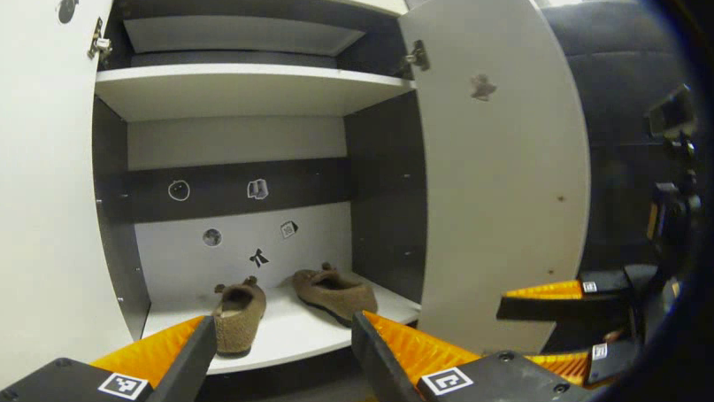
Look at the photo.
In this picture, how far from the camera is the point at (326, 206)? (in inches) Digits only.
25.7

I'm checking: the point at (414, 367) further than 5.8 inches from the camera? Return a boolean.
false

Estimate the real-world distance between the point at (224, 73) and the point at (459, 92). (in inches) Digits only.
13.1

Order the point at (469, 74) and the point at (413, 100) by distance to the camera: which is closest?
point at (469, 74)

